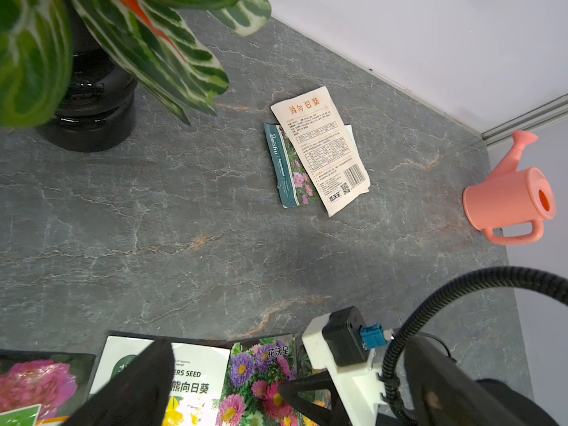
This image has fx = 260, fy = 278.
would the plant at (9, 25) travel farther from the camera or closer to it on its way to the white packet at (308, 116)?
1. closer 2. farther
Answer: 2.
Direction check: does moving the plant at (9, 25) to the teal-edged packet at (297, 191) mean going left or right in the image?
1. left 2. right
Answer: 2.
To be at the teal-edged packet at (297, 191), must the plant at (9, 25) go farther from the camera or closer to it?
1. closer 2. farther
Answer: 2.
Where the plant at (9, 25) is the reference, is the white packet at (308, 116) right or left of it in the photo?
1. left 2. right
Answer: 2.
